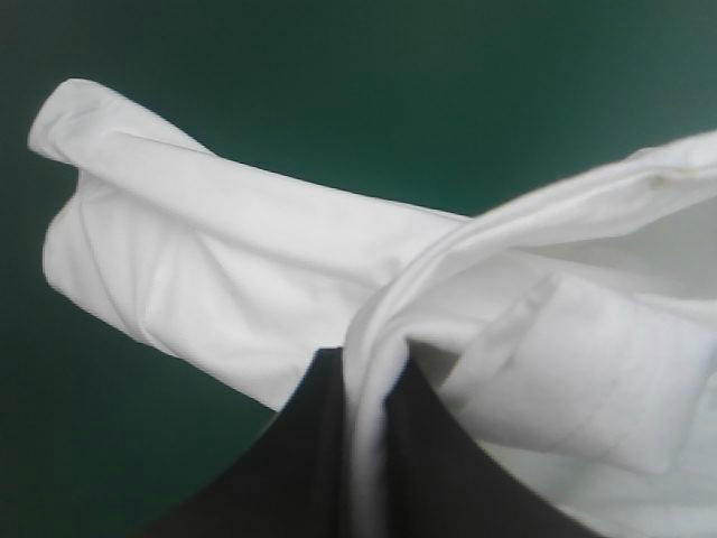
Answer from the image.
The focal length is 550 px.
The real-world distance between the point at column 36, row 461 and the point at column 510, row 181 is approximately 0.402 m.
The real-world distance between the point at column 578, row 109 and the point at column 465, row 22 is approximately 0.086 m.
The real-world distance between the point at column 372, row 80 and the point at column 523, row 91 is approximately 0.096 m.
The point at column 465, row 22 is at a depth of 0.324 m.
